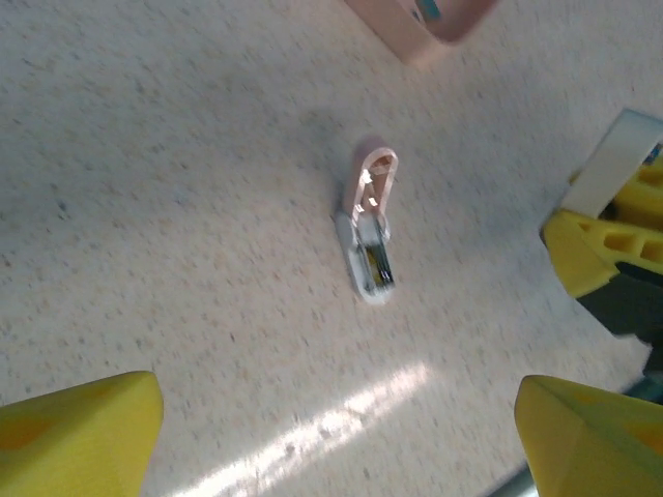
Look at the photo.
How far into the scene is pixel column 472, row 469, counting from the camera, in millimeters? Leave out the unit.
300
Give the depth of pixel column 637, row 64 relative to the camera. Report lengths in millimeters. Leave out the unit.
406
How far from the camera would you say pixel column 238, row 323 is, in millimeters? Leave out the unit.
256
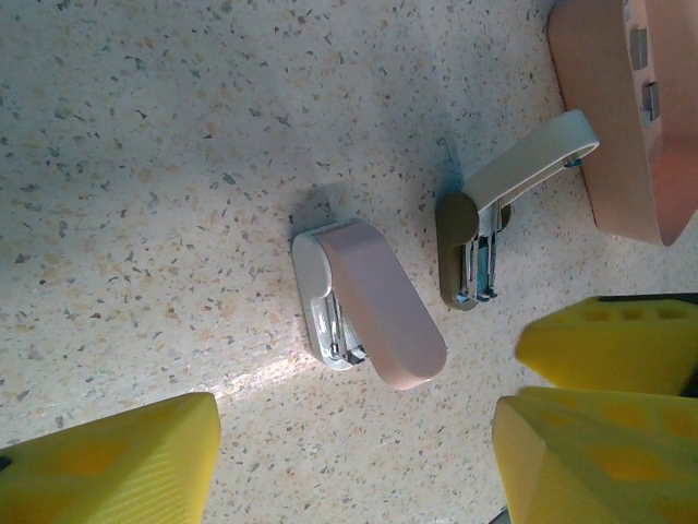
How far into the scene is pixel column 392, row 328, counting from the camera, in millimeters? Leave out the unit.
144
Give the depth of pixel column 188, row 251 relative to the camera. Report lengths in millimeters. Leave out the unit.
150
How far from the camera would you say pixel column 363, row 199 is, in millimeters? Leave out the unit.
189
